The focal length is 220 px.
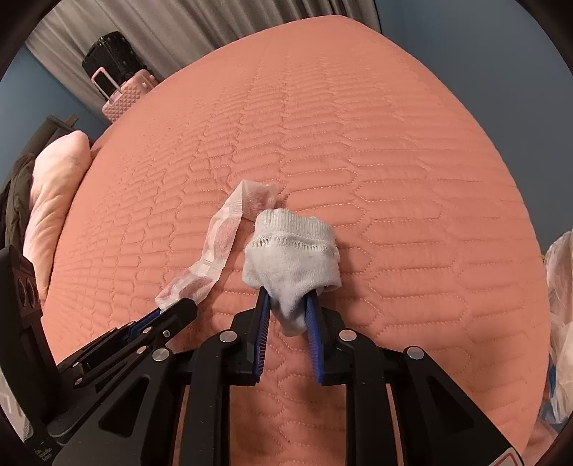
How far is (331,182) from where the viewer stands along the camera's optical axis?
178 mm

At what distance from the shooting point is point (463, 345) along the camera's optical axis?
0.318ft

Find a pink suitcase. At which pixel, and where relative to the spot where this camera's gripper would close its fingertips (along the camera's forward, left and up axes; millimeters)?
[123,96], offset (842, 1127, 1029)

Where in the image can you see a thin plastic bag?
[562, 305]

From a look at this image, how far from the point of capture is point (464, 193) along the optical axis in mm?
134

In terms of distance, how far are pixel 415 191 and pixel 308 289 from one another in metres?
0.12

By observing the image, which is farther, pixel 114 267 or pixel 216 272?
pixel 114 267

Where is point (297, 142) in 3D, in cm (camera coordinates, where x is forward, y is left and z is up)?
(21.2, -1.1, 10.0)

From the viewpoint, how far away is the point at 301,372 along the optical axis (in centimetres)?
12.7

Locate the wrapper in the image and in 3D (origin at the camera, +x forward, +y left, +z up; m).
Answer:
(222, 236), at (0.175, 0.052, 0.003)

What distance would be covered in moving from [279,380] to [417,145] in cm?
22.4

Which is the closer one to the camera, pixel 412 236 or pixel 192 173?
pixel 412 236

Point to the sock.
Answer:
[292, 254]

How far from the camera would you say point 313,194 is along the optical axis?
7.05 inches

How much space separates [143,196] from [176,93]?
1.518 ft

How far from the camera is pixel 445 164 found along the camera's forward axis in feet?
0.49

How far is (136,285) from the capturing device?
0.705 ft

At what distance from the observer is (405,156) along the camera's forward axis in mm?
165

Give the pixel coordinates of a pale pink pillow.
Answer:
(53, 200)

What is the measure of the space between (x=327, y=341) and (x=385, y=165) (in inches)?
5.98

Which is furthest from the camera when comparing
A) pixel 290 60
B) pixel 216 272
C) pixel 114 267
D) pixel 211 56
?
pixel 211 56

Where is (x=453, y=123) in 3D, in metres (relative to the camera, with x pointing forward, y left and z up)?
(0.162, -0.178, 0.125)
